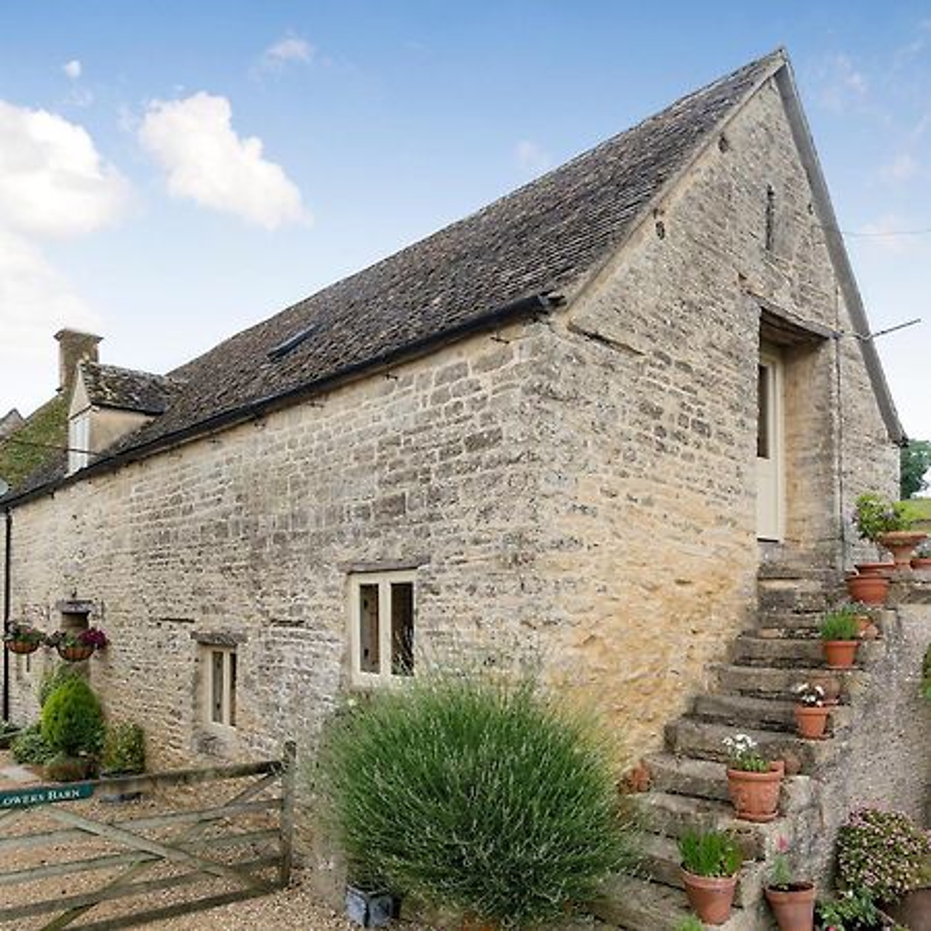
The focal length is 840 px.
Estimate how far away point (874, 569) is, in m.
7.87
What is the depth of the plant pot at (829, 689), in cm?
687.9
